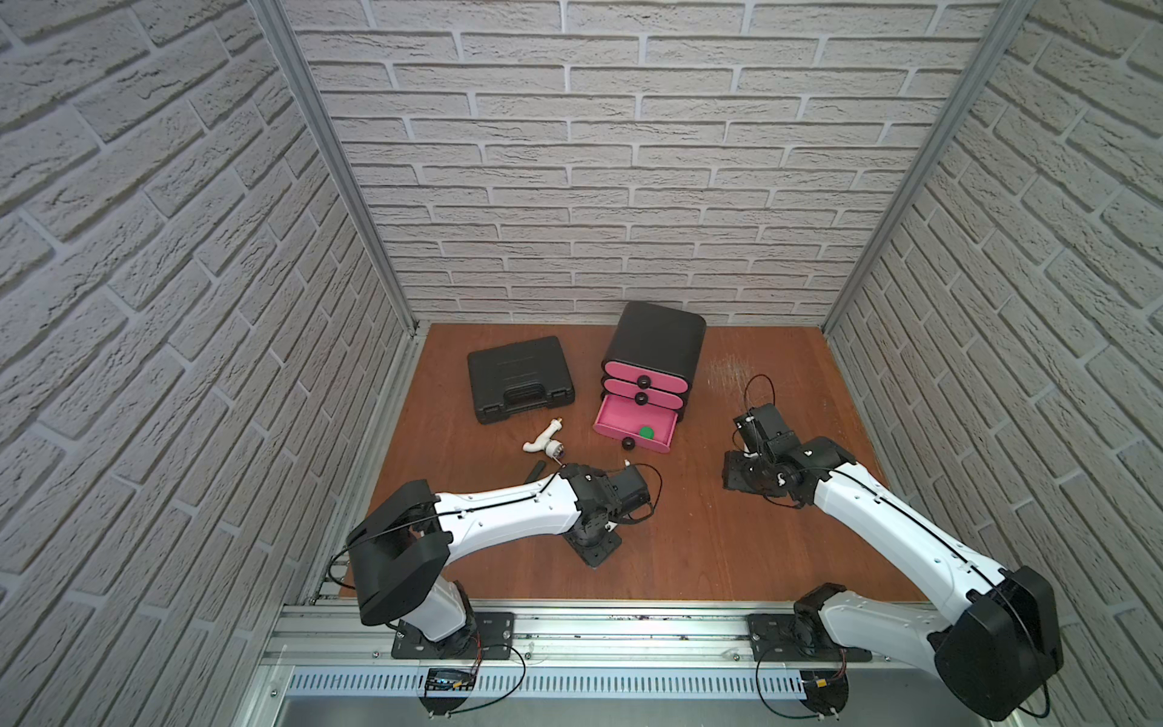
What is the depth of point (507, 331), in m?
1.220
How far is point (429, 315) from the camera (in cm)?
124.5
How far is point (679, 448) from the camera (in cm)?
99.9
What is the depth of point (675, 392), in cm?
93.3
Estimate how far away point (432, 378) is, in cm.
111.6
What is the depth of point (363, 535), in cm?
46.4
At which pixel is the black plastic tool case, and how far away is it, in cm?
(526, 375), 104.9 cm
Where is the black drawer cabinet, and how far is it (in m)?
(665, 340), 0.993 m
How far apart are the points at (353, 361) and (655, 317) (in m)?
0.693
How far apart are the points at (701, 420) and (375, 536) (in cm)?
75.7
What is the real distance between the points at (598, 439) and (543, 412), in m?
0.150
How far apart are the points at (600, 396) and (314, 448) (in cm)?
59.3
